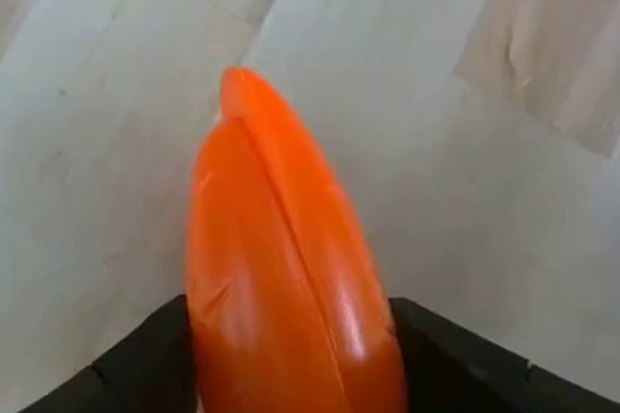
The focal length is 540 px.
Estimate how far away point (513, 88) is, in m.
0.12
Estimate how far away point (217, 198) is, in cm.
8.9
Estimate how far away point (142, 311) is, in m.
0.11
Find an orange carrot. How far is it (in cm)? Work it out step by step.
Position in the image: (283, 278)
Edges: (189, 324), (379, 286)
Apparent size = sqrt((379 - 189)**2 + (324 - 286)**2) = 194 px
Physical size ~ 3.2 cm
Depth = focal length * physical size / apparent size = 540 * 3.2 / 194 = 8.9 cm
